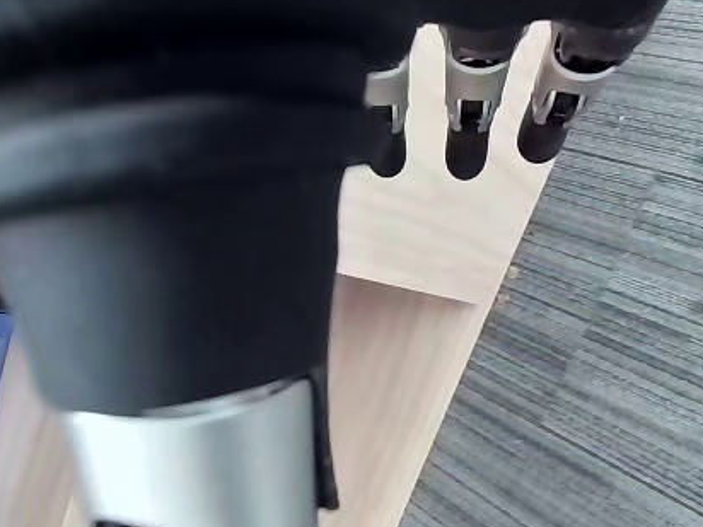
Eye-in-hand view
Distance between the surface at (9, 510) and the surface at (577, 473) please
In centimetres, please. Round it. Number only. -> 53
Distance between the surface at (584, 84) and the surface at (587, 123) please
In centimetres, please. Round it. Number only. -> 53
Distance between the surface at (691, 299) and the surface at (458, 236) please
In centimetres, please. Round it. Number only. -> 26
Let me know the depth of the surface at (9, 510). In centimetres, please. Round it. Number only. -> 35
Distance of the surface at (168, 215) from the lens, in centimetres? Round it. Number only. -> 5
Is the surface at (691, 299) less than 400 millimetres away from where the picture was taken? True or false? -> false
